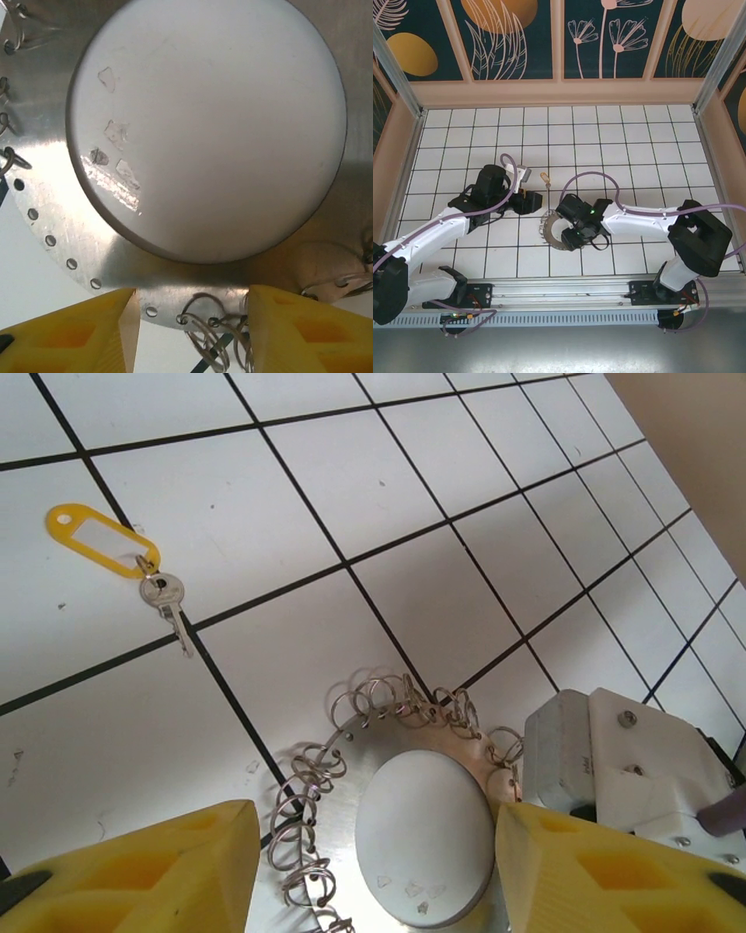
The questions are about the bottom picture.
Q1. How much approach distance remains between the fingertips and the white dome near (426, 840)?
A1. approx. 10.3 cm

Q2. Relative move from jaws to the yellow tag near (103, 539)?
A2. left by 12.5 cm; up by 2.7 cm; forward by 14.2 cm

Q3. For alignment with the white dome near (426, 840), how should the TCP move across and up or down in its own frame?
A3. right by 2.7 cm; down by 12.0 cm

